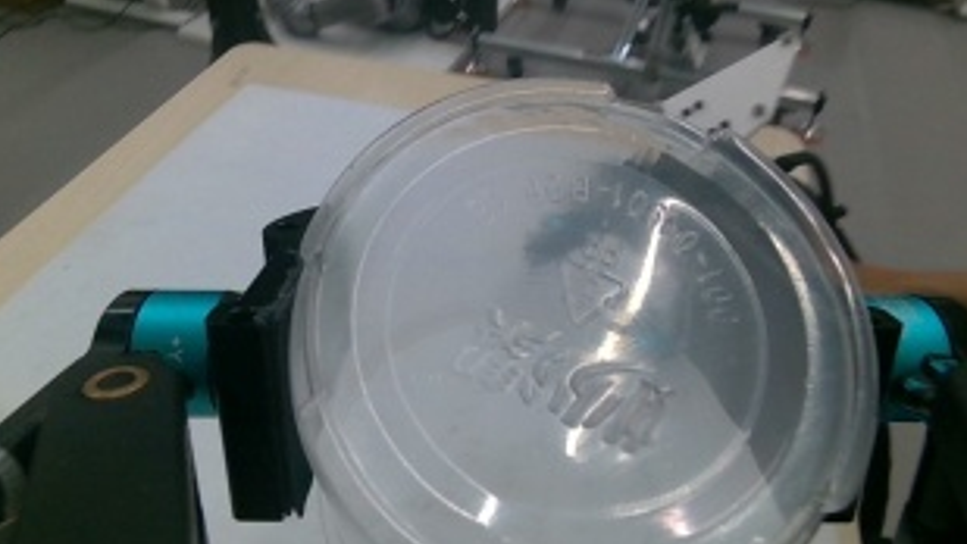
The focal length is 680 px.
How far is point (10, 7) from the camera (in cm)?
222.8
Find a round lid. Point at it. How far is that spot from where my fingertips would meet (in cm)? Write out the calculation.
Where the fingertips would meet: pixel (518, 294), depth ≈ 11.4 cm
Round lid: pixel (583, 361), depth ≈ 8.4 cm
Ahead = object depth - fingertip depth = 8.4 - 11.4 = -3.0 cm
Right of the fingertips ≈ 0.6 cm
Down from the fingertips ≈ 0.6 cm
Distance = √(ahead² + right² + down²) = √((-3.0)² + 0.6² + 0.6²) = 3.1 cm
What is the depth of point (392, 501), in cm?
7.7
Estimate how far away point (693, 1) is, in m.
1.836
